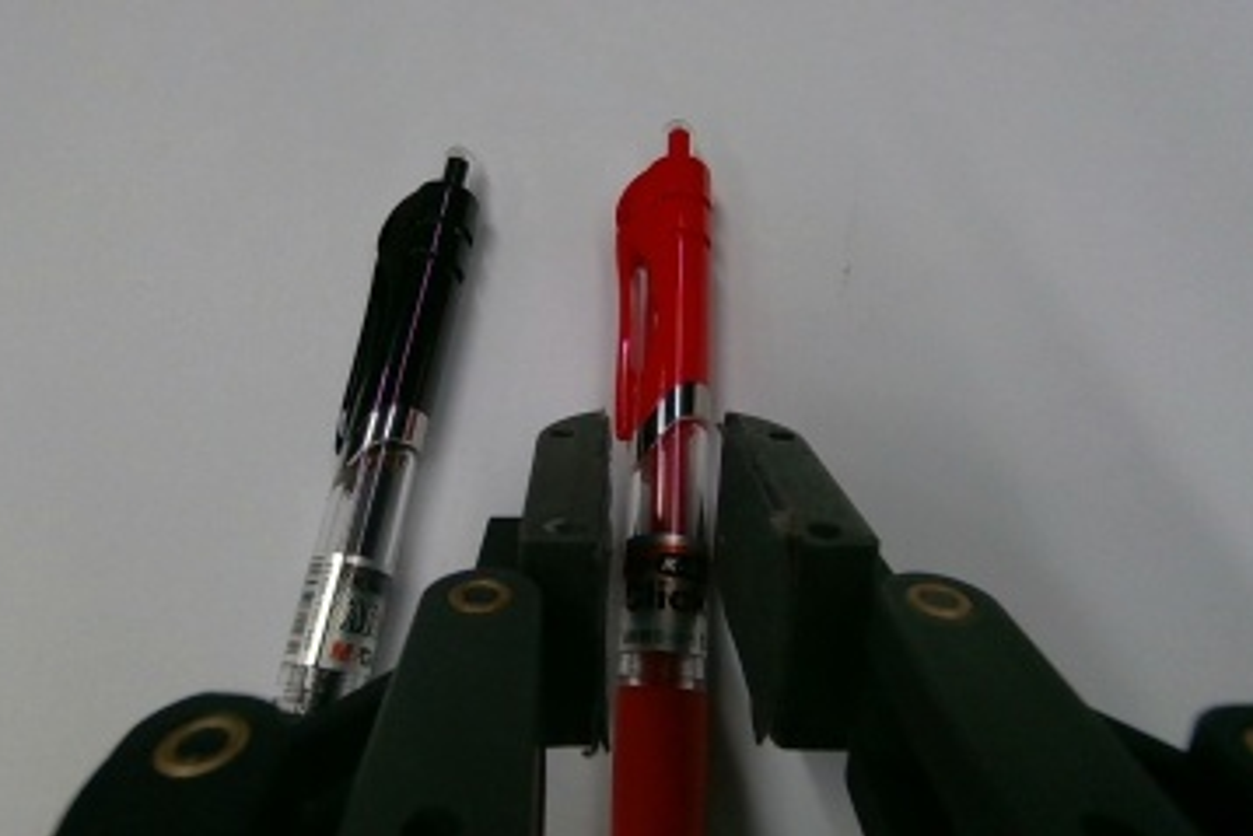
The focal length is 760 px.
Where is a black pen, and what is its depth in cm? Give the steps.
Location: (390, 400)
Opposite edges: (339, 424), (421, 443)
Span in pixels = sqrt((421 - 339)^2 + (443 - 424)^2) = 84 px
Actual span ≈ 1.3 cm
Distance = focal length * actual span / span in pixels = 760 * 1.3 / 84 = 11.8 cm
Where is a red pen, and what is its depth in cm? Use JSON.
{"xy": [659, 316], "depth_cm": 12.0}
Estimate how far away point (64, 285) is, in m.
0.147
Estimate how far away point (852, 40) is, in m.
0.150
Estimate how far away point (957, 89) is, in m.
0.142
